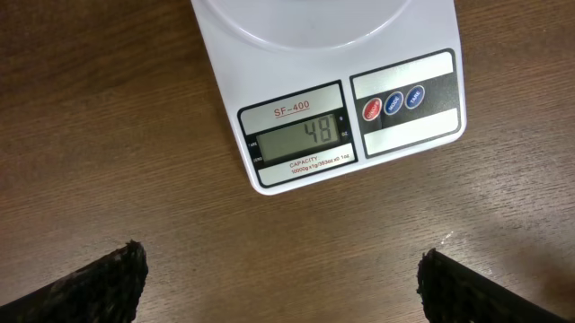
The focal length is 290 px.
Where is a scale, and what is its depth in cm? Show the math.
Position in the image: (338, 70)
Edges: (223, 100), (458, 31)
Apparent span = sqrt((458 - 223)^2 + (100 - 31)^2) = 245 px
Actual span ≈ 15.3 cm
Distance from the camera = focal length * actual span / apparent span = 290 * 15.3 / 245 = 18.1 cm
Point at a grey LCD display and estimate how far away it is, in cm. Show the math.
Position in the image: (312, 134)
Edges: (260, 148), (336, 127)
Apparent span = sqrt((336 - 260)^2 + (148 - 127)^2) = 79 px
Actual span ≈ 5.2 cm
Distance from the camera = focal length * actual span / apparent span = 290 * 5.2 / 79 = 19.1 cm
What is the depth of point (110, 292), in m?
0.077
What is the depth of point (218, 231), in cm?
21.8
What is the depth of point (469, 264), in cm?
23.3
